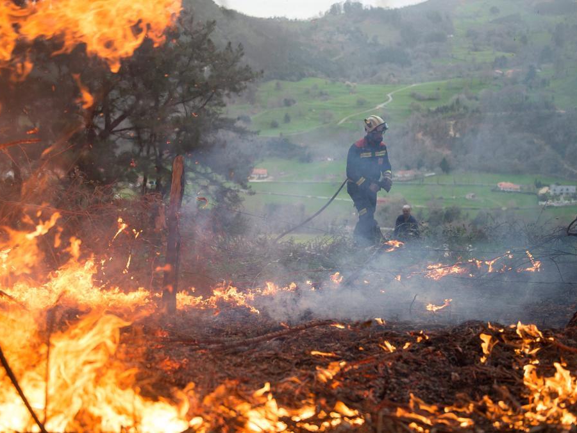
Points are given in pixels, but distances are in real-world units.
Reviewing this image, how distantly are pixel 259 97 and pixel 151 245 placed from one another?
19893 mm

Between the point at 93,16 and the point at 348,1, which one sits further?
the point at 348,1

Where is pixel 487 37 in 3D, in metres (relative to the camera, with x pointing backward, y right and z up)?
(-33.67, 11.85, 10.66)

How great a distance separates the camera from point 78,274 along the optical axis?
630 centimetres

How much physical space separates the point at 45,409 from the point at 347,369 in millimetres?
1754

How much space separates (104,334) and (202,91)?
32.8ft

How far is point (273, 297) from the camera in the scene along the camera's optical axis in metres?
7.63

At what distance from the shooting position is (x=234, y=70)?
43.0ft

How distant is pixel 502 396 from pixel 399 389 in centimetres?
58

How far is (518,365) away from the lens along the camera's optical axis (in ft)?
11.9

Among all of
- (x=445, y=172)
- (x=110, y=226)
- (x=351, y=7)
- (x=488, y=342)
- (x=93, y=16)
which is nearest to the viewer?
(x=488, y=342)

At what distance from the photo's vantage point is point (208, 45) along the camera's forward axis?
1286 cm

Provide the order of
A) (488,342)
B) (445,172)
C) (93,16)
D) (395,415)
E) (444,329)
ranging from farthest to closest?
(445,172), (93,16), (444,329), (488,342), (395,415)

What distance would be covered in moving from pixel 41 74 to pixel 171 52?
9.11ft

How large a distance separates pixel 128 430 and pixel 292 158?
72.9 feet

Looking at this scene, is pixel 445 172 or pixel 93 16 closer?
pixel 93 16

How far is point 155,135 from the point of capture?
12.5m

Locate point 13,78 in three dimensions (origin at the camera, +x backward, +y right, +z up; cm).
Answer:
(-1079, -539, 270)

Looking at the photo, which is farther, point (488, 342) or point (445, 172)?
point (445, 172)

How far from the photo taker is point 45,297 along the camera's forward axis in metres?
5.94

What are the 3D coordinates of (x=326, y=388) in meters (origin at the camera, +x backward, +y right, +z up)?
(-3.26, 0.22, -1.00)

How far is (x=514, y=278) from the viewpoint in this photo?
9.15m

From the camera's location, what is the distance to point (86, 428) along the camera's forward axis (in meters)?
2.91
